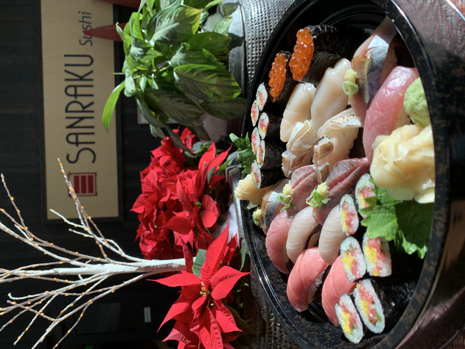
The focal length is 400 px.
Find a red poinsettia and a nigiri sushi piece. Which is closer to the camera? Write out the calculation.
Red poinsettia: pixel (178, 199), depth ≈ 66.1 cm
Nigiri sushi piece: pixel (388, 107), depth ≈ 27.0 cm
Comparison: 27.0 < 66.1
Answer: nigiri sushi piece
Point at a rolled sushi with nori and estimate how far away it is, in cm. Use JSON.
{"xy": [281, 78], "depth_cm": 39.6}
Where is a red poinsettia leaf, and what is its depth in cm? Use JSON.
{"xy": [216, 251], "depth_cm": 49.7}
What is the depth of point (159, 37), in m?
0.55
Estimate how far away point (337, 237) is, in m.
0.32
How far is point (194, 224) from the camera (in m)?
0.58
